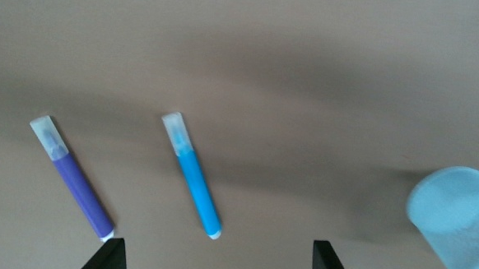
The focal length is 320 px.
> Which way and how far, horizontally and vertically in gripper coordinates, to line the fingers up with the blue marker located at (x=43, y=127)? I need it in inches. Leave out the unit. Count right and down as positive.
[-6.0, -2.1]
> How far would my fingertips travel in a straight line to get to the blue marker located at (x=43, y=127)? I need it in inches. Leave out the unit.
7.5
